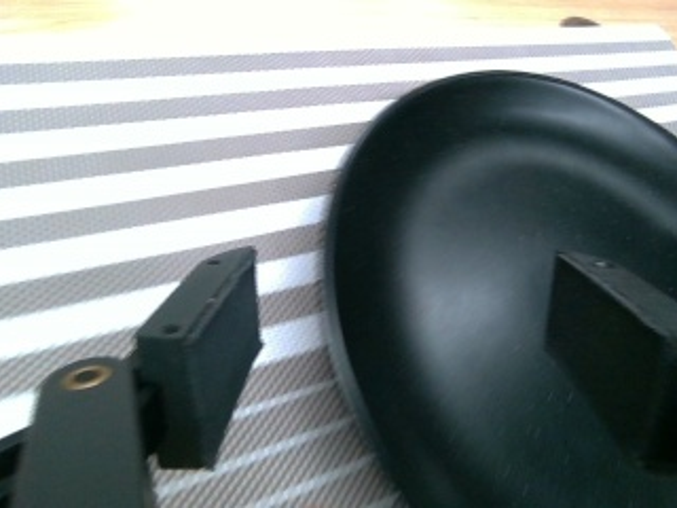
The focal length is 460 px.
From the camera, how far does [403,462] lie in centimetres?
12.0

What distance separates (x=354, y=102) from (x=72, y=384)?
171 millimetres

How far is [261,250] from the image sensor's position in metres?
0.164

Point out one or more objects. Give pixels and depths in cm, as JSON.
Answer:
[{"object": "striped mat", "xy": [75, 159], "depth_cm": 16.3}]

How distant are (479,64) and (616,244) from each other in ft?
0.389

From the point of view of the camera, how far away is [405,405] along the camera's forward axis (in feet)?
0.454

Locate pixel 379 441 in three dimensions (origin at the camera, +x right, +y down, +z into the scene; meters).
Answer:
(0.011, 0.048, 0.116)

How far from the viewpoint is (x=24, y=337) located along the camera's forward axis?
0.135m

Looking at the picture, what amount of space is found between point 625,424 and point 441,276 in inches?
3.75

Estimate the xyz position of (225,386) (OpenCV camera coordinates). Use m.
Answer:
(-0.020, 0.024, 0.084)

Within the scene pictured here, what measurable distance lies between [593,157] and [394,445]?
0.167 m

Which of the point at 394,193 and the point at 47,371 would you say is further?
the point at 394,193

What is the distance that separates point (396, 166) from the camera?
0.175 meters

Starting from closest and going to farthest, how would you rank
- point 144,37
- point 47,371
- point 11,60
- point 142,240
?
point 47,371 < point 142,240 < point 11,60 < point 144,37

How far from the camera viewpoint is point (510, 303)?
0.173 meters

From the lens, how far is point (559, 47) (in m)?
0.271

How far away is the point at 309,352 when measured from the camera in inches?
5.96

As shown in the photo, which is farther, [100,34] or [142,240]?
[100,34]
